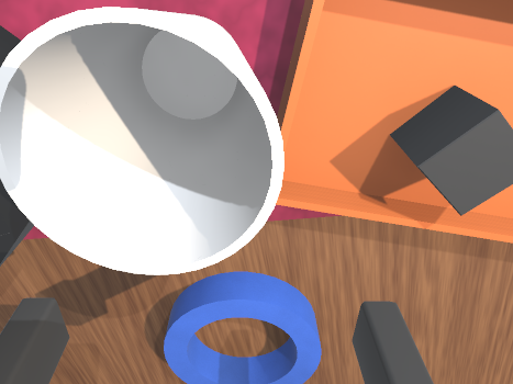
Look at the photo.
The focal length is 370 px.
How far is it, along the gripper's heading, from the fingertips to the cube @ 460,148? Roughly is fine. 5 cm.
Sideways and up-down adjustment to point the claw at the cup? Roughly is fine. 3 cm left; 4 cm up.
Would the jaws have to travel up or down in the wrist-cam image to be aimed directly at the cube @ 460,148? Up.
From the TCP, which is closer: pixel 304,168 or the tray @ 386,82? Pixel 304,168.
